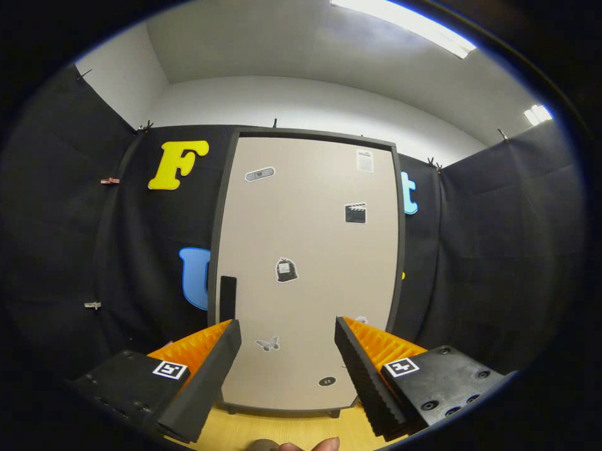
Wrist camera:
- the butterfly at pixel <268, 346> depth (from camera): 13.5 in
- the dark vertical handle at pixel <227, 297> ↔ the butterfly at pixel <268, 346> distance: 5.6 in
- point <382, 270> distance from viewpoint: 15.3 in
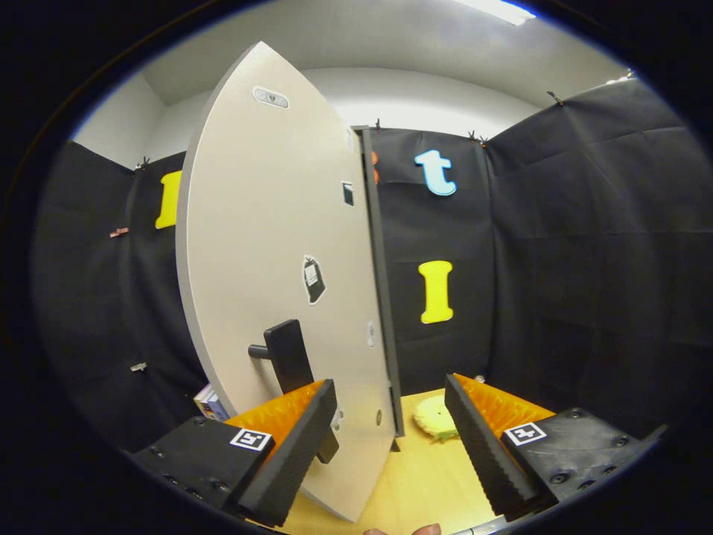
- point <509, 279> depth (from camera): 44.0 in
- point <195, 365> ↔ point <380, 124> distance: 64.1 in
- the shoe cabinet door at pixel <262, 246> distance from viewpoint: 7.3 in
